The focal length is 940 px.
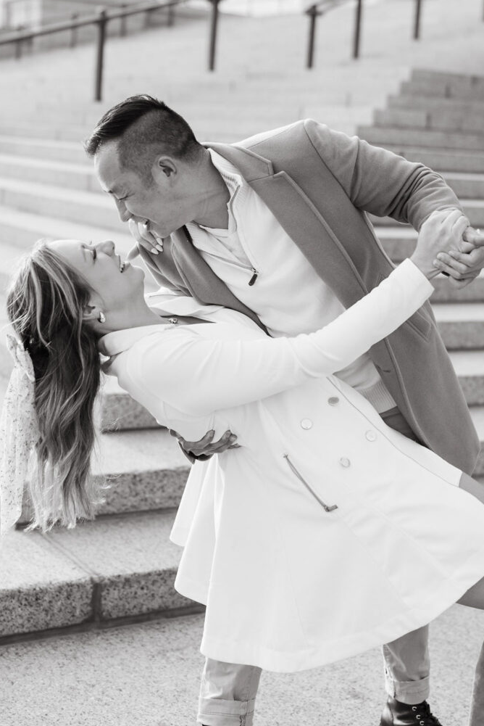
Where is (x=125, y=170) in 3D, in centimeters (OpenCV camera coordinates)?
(-28, -47, 229)

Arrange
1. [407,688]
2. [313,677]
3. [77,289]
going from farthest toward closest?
1. [313,677]
2. [407,688]
3. [77,289]

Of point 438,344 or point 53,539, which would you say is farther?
point 53,539

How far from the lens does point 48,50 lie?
17055 mm

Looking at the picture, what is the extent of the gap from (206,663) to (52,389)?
33.0 inches

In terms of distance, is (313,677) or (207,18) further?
(207,18)

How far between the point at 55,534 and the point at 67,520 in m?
1.15

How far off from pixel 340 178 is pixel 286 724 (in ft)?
5.38

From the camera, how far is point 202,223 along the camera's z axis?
7.96 ft

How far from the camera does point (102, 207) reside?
20.8 feet

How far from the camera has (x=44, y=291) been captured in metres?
2.18

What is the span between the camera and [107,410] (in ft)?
13.2

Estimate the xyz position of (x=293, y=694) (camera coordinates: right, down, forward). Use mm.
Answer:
(165, 1071, 3023)

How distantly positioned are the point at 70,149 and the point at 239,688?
6.57 metres

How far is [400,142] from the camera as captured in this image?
705 centimetres

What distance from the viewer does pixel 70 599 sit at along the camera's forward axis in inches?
127

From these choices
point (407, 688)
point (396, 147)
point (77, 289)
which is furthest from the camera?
point (396, 147)

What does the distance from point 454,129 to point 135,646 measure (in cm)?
571

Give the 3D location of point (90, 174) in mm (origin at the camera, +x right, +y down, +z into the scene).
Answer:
(-1161, -1448, 7202)

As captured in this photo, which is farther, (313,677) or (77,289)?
(313,677)

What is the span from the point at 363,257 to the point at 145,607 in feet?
5.43

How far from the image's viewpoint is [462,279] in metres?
2.12

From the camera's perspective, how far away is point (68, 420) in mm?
2281
